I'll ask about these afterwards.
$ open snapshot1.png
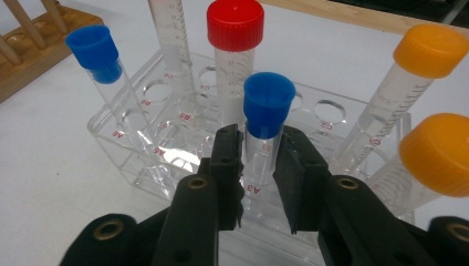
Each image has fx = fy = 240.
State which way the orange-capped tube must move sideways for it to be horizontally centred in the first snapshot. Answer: left
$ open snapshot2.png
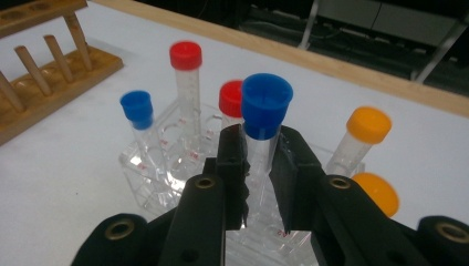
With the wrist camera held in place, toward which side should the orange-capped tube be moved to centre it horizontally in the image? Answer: left
